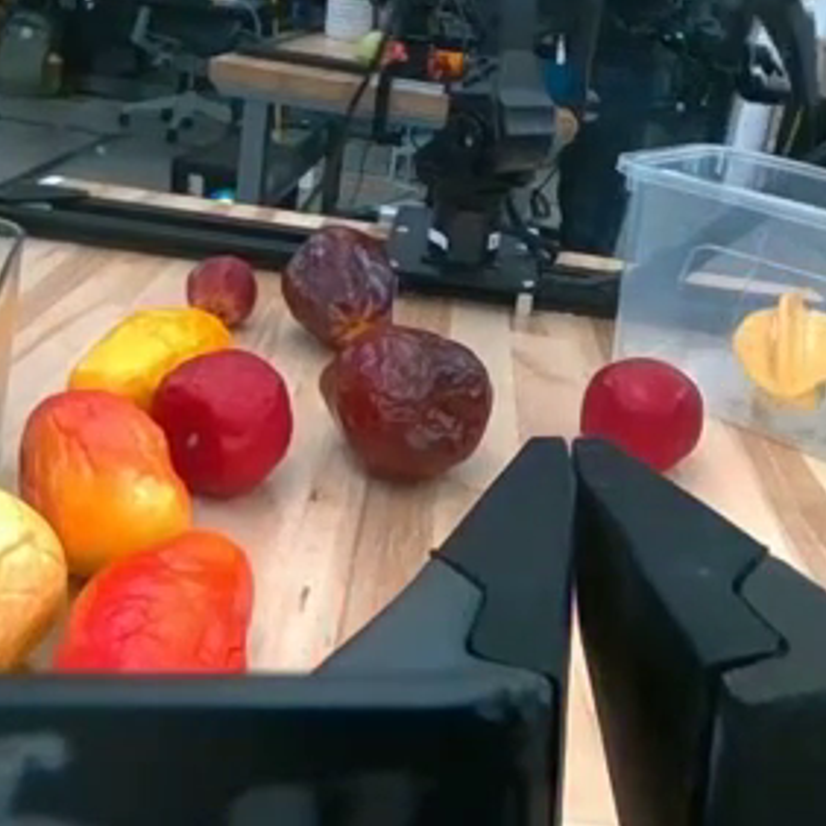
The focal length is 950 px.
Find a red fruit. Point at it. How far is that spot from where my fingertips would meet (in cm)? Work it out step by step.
Where the fingertips would meet: pixel (580, 480), depth ≈ 11.0 cm
Red fruit: pixel (224, 402), depth ≈ 42.7 cm
Forward = object depth - fingertip depth = 42.7 - 11.0 = 31.7 cm
Right of the fingertips ≈ -13.1 cm
Down from the fingertips ≈ 2.0 cm
Total distance = sqrt(forward^2 + right^2 + down^2) = sqrt(31.7^2 + (-13.1)^2 + 2.0^2) = 34.4 cm
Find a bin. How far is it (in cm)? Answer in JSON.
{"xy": [757, 227], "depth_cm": 55.9}
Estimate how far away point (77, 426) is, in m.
0.38
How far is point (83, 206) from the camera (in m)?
0.80
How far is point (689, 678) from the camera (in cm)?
6.5
